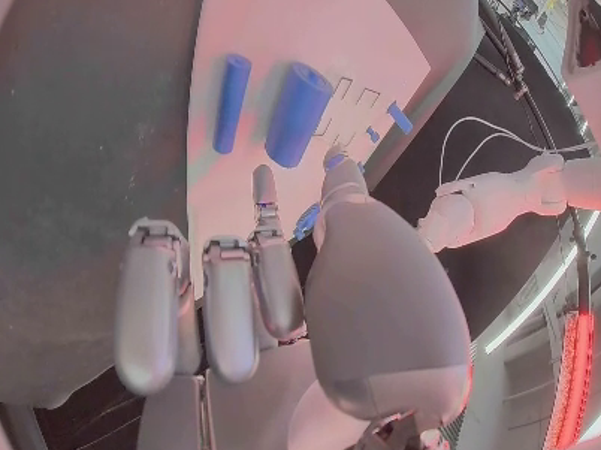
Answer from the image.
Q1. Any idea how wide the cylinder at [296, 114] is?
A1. 1.3 inches.

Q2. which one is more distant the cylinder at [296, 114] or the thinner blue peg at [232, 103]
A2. The cylinder.

